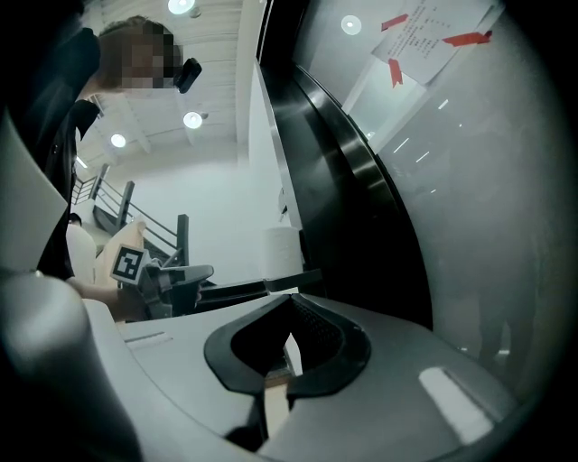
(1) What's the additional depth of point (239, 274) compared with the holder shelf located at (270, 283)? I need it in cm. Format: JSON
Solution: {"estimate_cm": 283.7}
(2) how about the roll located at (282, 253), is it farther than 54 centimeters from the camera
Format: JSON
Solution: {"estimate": false}
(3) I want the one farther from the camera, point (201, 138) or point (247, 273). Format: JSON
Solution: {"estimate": "point (201, 138)"}
